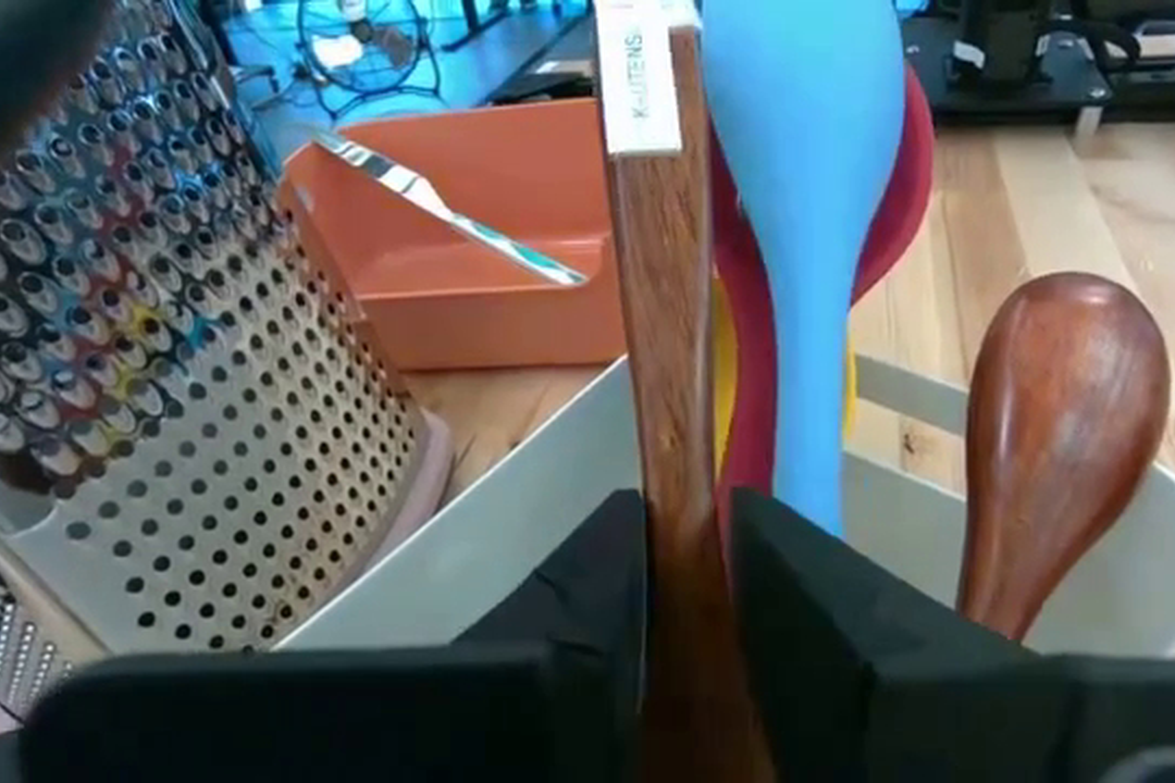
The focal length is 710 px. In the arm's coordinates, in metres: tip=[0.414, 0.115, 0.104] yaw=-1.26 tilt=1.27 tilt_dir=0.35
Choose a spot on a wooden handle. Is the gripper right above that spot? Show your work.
Wooden handle: pixel (660, 327)
Where the gripper would land: (694, 520)
Offset right in the picture ≈ -0.001 m
Offset up in the picture ≈ 0.003 m
Picture right, in the arm's axes = (cos(yaw), sin(yaw)) = (cos(-1.26), sin(-1.26)) = (0.306, -0.952)
Picture up, in the arm's axes = (-sin(yaw), cos(yaw)) = (0.952, 0.306)
Move = offset right · picture right + offset up · picture up = -0.001 · (0.306, -0.952) + 0.003 · (0.952, 0.306) = (0.003, 0.002) m
Target = tip + move = (0.414, 0.115) + (0.003, 0.002) = (0.417, 0.117) m
Distance to move = √(0.003² + 0.002²) = 0.004 m
Lined up (within 0.02 m)? 0.004 < 0.02, so yes
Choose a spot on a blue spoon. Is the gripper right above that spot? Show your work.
Blue spoon: pixel (812, 240)
Where the gripper would land: (694, 520)
Offset right in the picture ≈ 0.025 m
Offset up in the picture ≈ 0.040 m
Picture right, in the arm's axes = (cos(yaw), sin(yaw)) = (cos(-1.26), sin(-1.26)) = (0.306, -0.952)
Picture up, in the arm's axes = (-sin(yaw), cos(yaw)) = (0.952, 0.306)
Move = offset right · picture right + offset up · picture up = 0.025 · (0.306, -0.952) + 0.040 · (0.952, 0.306) = (0.046, -0.012) m
Target = tip + move = (0.414, 0.115) + (0.046, -0.012) = (0.460, 0.103) m
Distance to move = √(0.046² + (-0.012)²) = 0.048 m
Lined up (within 0.02 m)? 0.048 ≥ 0.02, so no
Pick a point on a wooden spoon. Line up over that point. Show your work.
Wooden spoon: pixel (1056, 436)
Where the gripper would land: (694, 520)
Offset right in the picture ≈ 0.074 m
Offset up in the picture ≈ 0.032 m
Picture right, in the arm's axes = (cos(yaw), sin(yaw)) = (cos(-1.26), sin(-1.26)) = (0.306, -0.952)
Picture up, in the arm's axes = (-sin(yaw), cos(yaw)) = (0.952, 0.306)
Move = offset right · picture right + offset up · picture up = 0.074 · (0.306, -0.952) + 0.032 · (0.952, 0.306) = (0.053, -0.061) m
Target = tip + move = (0.414, 0.115) + (0.053, -0.061) = (0.467, 0.054) m
Distance to move = √(0.053² + (-0.061)²) = 0.081 m
Lined up before moving (within 0.02 m)? 0.081 ≥ 0.02, so no
